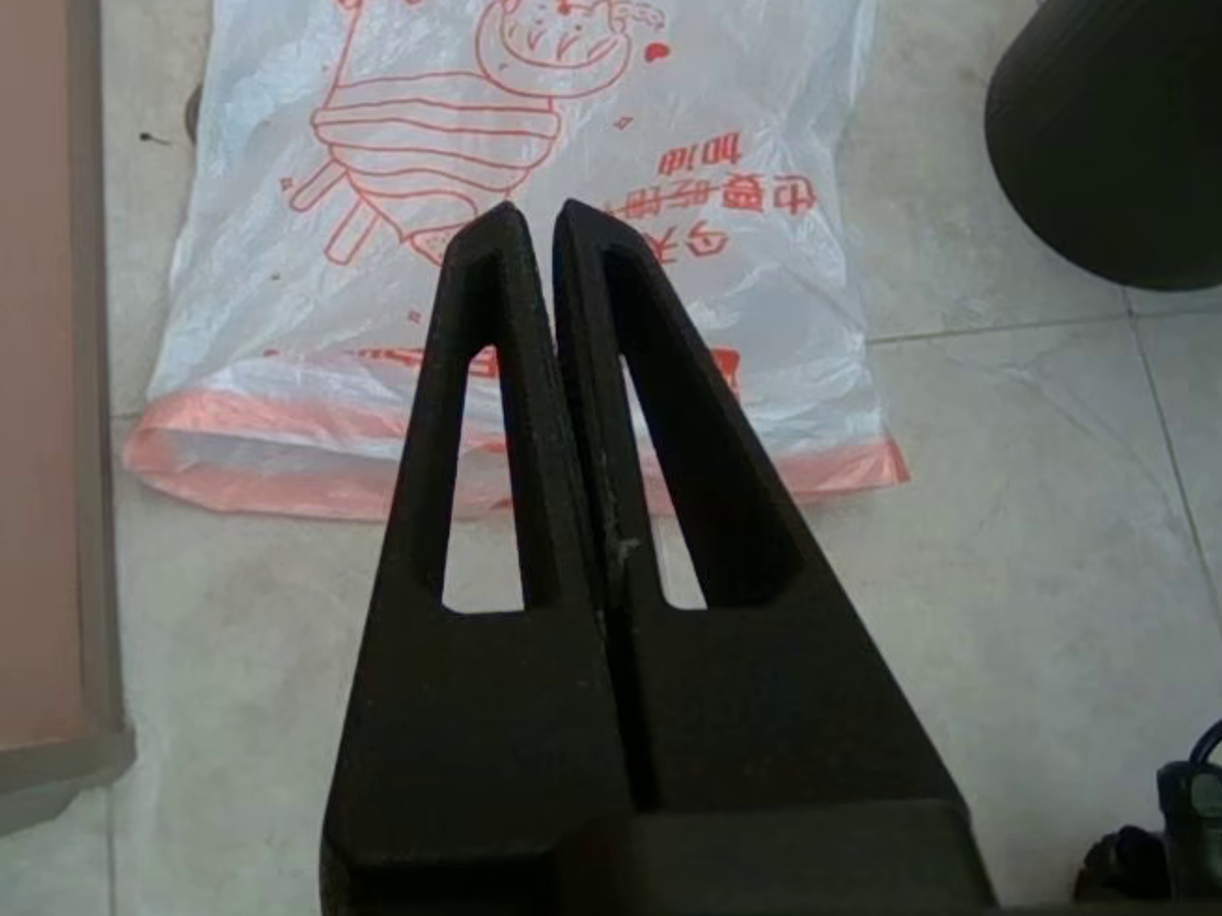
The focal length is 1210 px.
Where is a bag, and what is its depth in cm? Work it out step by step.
Location: (545, 4)
Edge pixels: (198, 137), (834, 182)
Span in pixels = sqrt((834 - 198)^2 + (182 - 137)^2) = 638 px
Actual span ≈ 35.8 cm
Depth = focal length * actual span / span in pixels = 1210 * 35.8 / 638 = 67.9 cm
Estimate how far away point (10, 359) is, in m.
0.528
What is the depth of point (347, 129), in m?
0.711
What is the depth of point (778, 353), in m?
0.605
